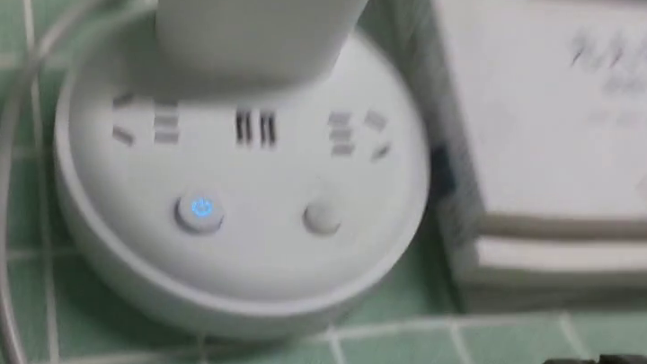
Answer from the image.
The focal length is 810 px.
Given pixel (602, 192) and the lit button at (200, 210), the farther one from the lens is pixel (602, 192).
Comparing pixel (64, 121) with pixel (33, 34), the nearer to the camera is pixel (64, 121).
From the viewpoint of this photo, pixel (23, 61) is 31cm away.
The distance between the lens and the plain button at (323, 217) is 27cm.
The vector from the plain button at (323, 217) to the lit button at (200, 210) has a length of 4cm.
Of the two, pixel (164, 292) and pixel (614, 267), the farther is pixel (614, 267).
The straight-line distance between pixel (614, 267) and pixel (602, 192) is 3cm.
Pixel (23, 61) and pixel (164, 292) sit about 12cm from each other.
